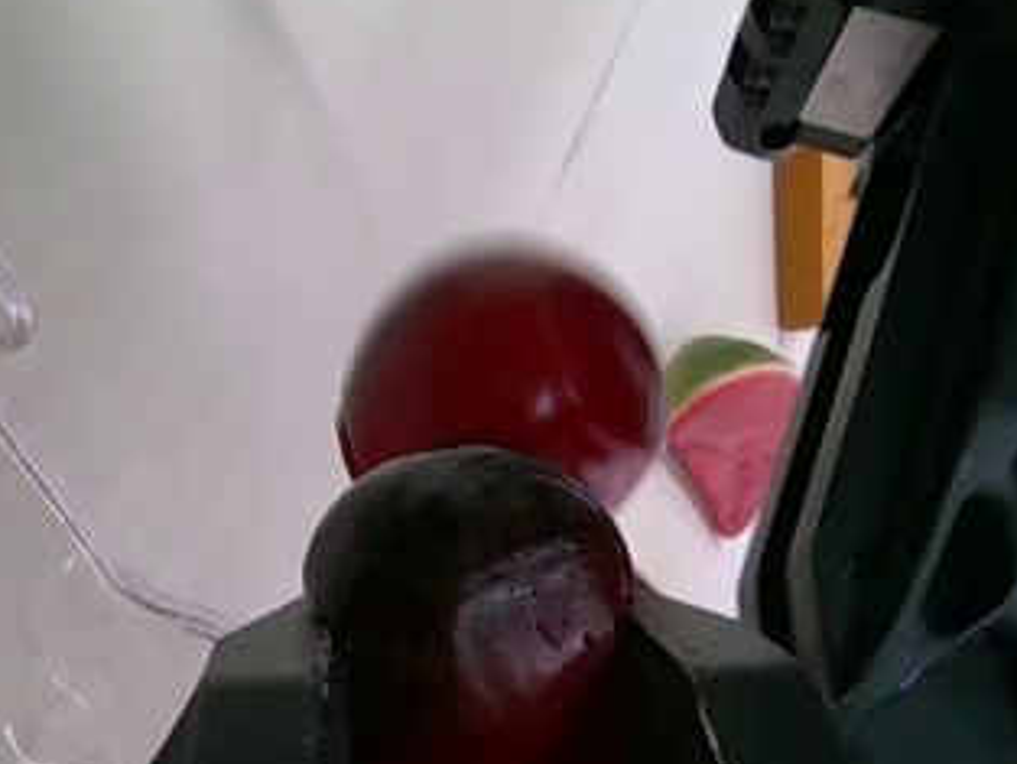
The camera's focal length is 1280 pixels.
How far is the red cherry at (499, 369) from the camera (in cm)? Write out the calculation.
Physical size ≈ 3.0 cm
Endpoints: (360, 352), (659, 389)
Apparent size = √((659 − 360)² + (389 − 352)²) = 301 px
Depth = focal length × physical size / apparent size = 1280 × 3.0 / 301 = 12.8 cm
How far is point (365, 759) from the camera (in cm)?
9.0
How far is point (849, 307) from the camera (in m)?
0.105
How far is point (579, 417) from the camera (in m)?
0.116
